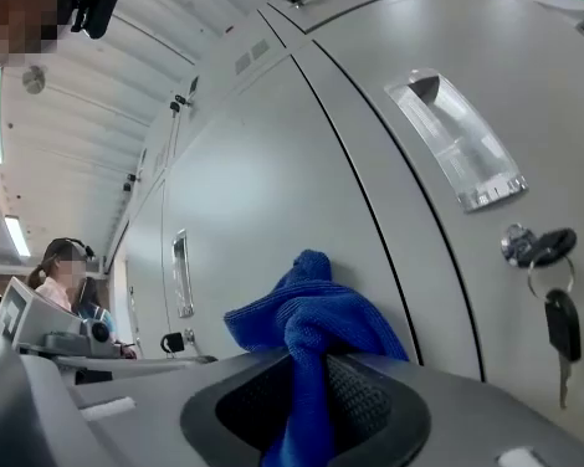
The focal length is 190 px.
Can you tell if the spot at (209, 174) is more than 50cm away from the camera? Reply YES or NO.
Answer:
NO
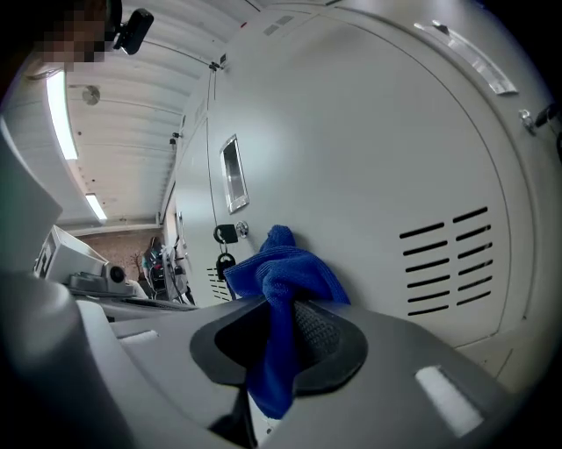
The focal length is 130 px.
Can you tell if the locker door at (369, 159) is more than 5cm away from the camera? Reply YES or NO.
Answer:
YES
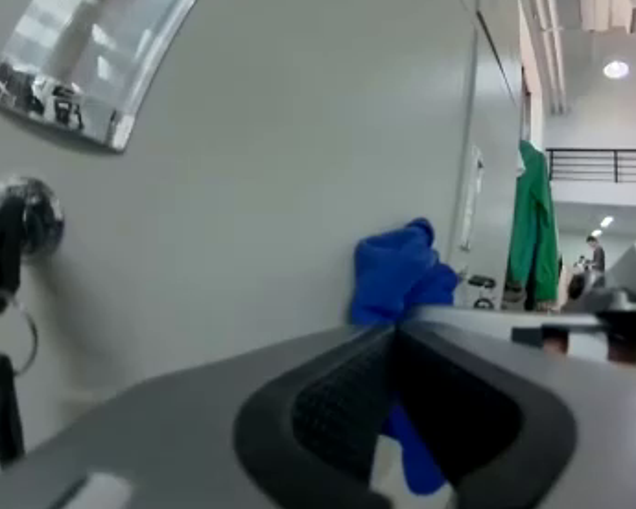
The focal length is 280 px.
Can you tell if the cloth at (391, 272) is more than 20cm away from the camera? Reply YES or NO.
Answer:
NO
